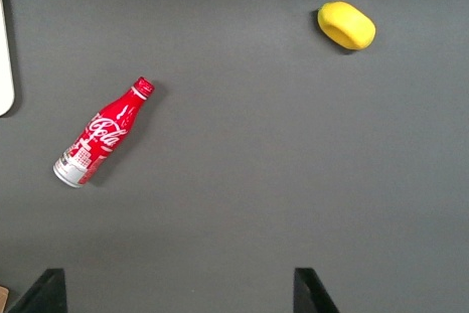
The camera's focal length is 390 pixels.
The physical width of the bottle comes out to 5 centimeters.
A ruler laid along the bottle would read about 19 centimeters.
